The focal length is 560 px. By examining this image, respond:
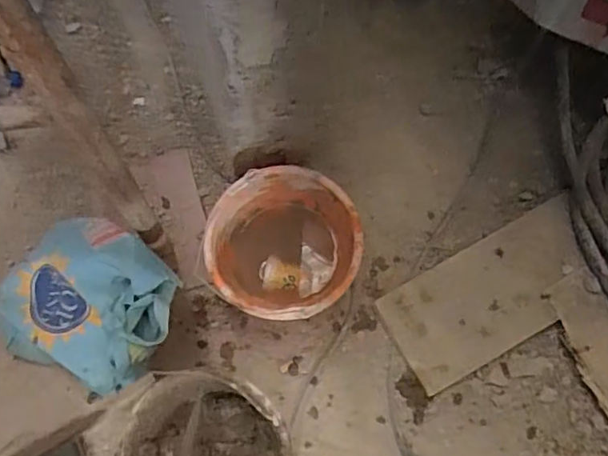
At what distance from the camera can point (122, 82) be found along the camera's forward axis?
3.773 feet

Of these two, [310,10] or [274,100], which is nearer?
[310,10]

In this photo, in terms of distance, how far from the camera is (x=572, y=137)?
1.149 meters

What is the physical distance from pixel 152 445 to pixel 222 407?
0.390ft

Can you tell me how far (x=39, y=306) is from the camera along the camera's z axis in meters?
0.947

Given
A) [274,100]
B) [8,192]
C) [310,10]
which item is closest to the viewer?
[310,10]

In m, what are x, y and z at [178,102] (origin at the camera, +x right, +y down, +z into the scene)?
(-0.252, -0.253, 1.128)

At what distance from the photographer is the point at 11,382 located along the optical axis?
998 mm

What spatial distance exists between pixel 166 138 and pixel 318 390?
1.867ft

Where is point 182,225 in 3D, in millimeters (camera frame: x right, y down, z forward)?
(-234, -5, 1076)

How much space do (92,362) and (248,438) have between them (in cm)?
28.3

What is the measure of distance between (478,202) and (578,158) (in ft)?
0.717

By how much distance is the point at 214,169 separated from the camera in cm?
109.7

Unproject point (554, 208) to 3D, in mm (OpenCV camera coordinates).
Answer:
(490, -38, 1106)

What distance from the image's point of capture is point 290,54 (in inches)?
30.55

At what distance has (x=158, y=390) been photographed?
0.817 meters

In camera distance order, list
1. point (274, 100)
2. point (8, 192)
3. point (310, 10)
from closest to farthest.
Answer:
point (310, 10), point (274, 100), point (8, 192)

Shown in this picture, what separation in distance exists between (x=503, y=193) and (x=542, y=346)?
0.320 m

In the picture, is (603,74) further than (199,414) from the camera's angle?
Yes

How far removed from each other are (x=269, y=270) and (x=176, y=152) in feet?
1.080

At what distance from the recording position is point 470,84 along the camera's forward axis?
121.8cm

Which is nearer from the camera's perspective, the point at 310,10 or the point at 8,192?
the point at 310,10

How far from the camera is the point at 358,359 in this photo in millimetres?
996
